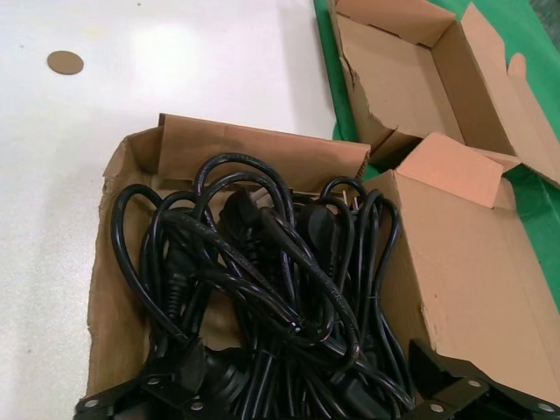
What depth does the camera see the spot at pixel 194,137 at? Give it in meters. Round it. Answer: Maybe 0.24 meters.
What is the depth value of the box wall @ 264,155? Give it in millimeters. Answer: Somewhere near 271 millimeters.
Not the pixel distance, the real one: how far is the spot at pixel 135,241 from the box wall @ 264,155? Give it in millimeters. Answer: About 114 millimeters.
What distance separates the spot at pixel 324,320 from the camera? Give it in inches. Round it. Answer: I'd say 8 inches.
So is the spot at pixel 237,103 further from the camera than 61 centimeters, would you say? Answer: no
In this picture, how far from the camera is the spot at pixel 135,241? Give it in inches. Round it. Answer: It's about 9 inches away.
